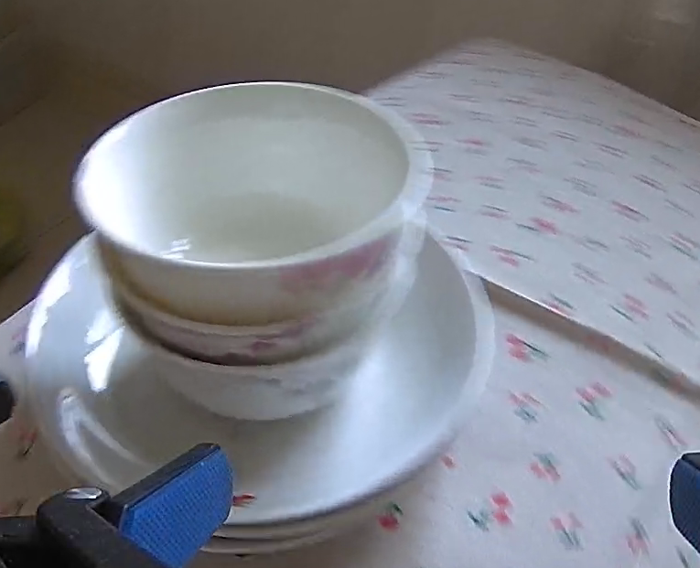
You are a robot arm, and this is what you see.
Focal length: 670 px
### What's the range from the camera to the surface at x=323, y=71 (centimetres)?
100.9 cm

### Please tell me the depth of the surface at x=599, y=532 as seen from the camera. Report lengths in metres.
0.223 m

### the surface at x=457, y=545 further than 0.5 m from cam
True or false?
false

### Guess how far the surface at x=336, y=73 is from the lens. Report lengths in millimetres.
995 mm

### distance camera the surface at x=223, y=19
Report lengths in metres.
1.076 m

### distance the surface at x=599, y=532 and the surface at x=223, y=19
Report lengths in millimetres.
1052 mm

